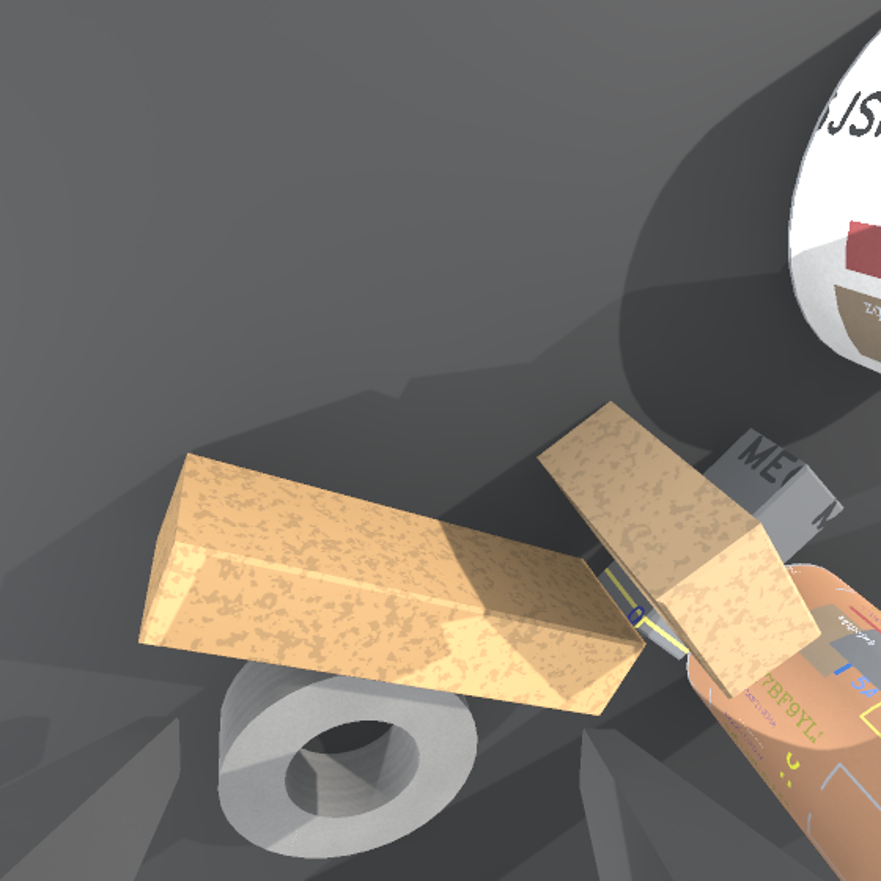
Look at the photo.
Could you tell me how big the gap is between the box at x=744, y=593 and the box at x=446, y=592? Approx. 0.6 centimeters.
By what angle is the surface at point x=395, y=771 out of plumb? Approx. 0°.
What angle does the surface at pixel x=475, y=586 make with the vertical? Approx. 0°.
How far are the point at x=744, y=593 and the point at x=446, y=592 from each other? Approx. 5.3 centimeters.
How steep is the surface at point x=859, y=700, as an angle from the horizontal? Approx. 90°.
